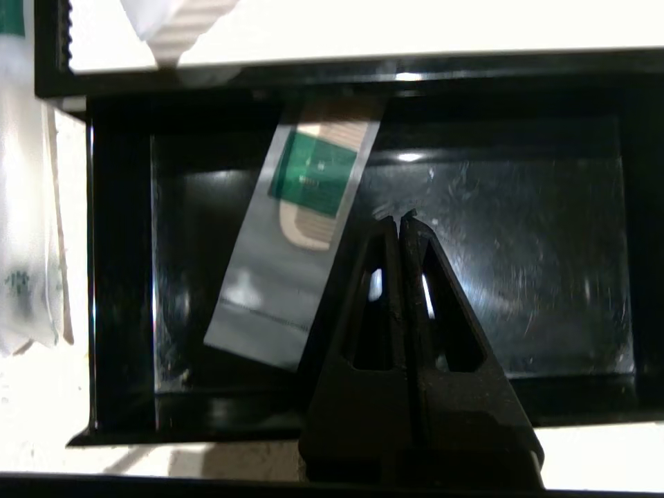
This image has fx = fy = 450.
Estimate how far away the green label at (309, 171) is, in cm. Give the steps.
Physical span: about 2.9 cm
Edges: (279, 161), (346, 185)
Span in the image = sqrt((346 - 279)^2 + (185 - 161)^2) = 71 px
Depth = focal length * physical span / span in the image = 450 * 2.9 / 71 = 18.4 cm
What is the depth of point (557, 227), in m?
0.19
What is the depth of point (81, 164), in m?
0.20
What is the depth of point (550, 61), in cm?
13.3
